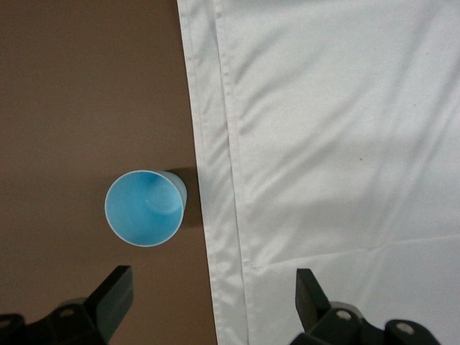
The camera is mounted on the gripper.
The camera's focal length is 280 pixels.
Scanning this image right to left, as in Arabic, would you reach the blue cup after or before the centre?
After.

Where would you grab the cloth located at (325, 100), its right or left side, to pull it out toward the nearest side edge of the image?
Right.

Which side of the gripper, left or right, faces away from the blue cup in the camera image?
Right.

In standard image coordinates, is the x value of the cloth located at (325, 100) greater than half the image width?
Yes.

